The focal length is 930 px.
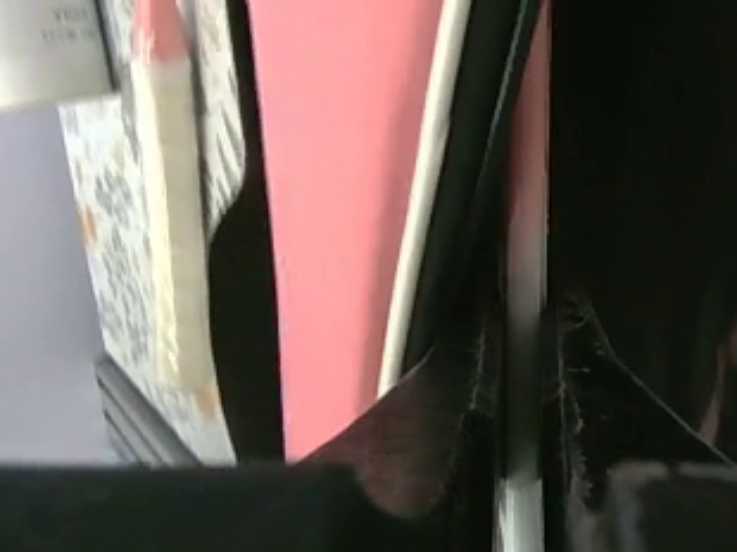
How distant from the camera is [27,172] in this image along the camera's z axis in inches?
29.62

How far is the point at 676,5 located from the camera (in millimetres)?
142

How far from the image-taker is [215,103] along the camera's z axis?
38.5cm

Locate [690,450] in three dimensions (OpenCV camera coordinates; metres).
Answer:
(0.028, 0.015, 0.079)

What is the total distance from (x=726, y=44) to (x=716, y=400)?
65mm

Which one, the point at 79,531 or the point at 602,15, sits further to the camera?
the point at 602,15

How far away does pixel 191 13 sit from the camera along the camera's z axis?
385 mm

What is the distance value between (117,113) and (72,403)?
35.3cm

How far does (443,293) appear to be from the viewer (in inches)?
4.89

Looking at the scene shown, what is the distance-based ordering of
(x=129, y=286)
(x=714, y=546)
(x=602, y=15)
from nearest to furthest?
(x=714, y=546) < (x=602, y=15) < (x=129, y=286)

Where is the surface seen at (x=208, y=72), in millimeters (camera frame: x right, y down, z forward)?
(-64, -82, 385)

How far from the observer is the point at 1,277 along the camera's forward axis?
2.511ft

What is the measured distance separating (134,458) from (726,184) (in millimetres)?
659

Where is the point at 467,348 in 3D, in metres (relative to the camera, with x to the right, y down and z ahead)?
(0.012, 0.009, 0.112)

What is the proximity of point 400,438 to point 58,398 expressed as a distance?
2.521 feet

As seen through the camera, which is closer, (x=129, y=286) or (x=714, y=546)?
(x=714, y=546)

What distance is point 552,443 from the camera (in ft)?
0.275

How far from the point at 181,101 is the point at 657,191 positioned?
283 millimetres

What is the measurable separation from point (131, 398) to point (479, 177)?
61.4cm

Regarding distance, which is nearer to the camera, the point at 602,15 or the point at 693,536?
the point at 693,536

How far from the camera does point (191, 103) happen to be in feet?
1.329

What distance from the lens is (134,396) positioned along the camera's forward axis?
0.695 metres

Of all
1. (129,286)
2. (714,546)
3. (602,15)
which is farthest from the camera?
(129,286)
